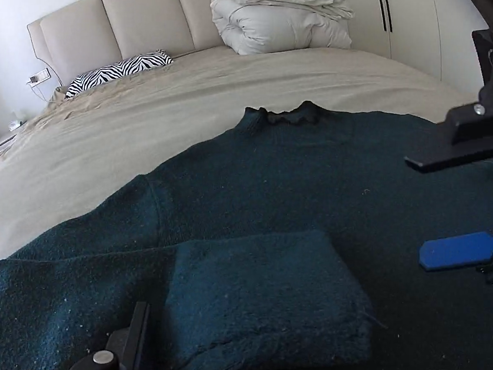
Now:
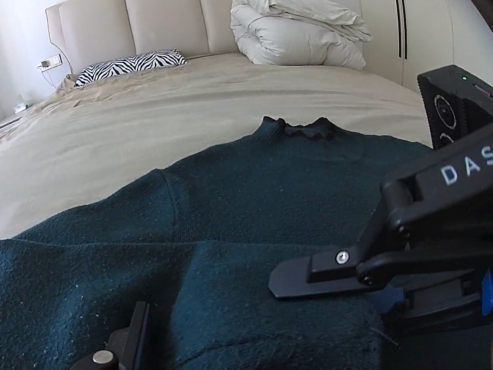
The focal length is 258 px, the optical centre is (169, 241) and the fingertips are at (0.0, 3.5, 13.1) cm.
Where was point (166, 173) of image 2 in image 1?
[149, 177]
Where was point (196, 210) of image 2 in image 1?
[180, 212]
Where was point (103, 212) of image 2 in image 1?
[92, 223]
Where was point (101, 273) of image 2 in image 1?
[88, 285]
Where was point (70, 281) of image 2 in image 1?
[59, 294]
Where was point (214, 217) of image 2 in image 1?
[198, 216]
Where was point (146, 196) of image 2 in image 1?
[131, 203]
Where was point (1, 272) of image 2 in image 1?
out of view
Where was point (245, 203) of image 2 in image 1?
[228, 196]
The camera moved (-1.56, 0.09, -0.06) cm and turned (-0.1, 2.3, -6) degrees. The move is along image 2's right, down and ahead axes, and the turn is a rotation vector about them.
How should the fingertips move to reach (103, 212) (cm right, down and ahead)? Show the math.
Match in image 1: (92, 223)
Lens distortion: small
With the camera's turn undone = (92, 223) rotated by (0.1, -2.3, 6) degrees = (83, 214)
Parallax in x = 83 - 103 = -20 px
Pixels from centre = 83 - 169 = -86 px
Depth = (focal length × move right - pixels from centre × move ahead) / parallax = (258 × (-1.56) - (-86) × (-0.06)) / (-20) = (-402.48 - 5.16) / (-20) = -407.64 / (-20) = 20.4 cm
Right of the camera = (x - centre x) × depth / focal length = (103 - 169) × 20.4 / 258 = -5.2 cm
Down from the camera = (y - centre y) × depth / focal length = (212 - 241) × 20.4 / 258 = -2.3 cm
From the fingertips = (right, down, depth) - fingertips = (-5.2, -2.3, 20.4) - (0.0, 3.5, 13.1) = (-5.2, -5.8, 7.3) cm
Would the fingertips close on that exact spot? no
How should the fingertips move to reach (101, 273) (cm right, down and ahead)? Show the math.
Match in image 1: (88, 285)
Lens distortion: small
With the camera's turn undone = (88, 285) rotated by (0.1, -2.3, 6) degrees = (72, 276)
Parallax in x = 72 - 101 = -29 px
Pixels from centre = 72 - 169 = -97 px
Depth = (focal length × move right - pixels from centre × move ahead) / parallax = (258 × (-1.56) - (-97) × (-0.06)) / (-29) = (-402.48 - 5.82) / (-29) = -408.3 / (-29) = 14.1 cm
Right of the camera = (x - centre x) × depth / focal length = (101 - 169) × 14.1 / 258 = -3.7 cm
Down from the camera = (y - centre y) × depth / focal length = (273 - 241) × 14.1 / 258 = 1.7 cm
From the fingertips = (right, down, depth) - fingertips = (-3.7, 1.7, 14.1) - (0.0, 3.5, 13.1) = (-3.7, -1.8, 1.0) cm
Would the fingertips close on that exact spot? maybe
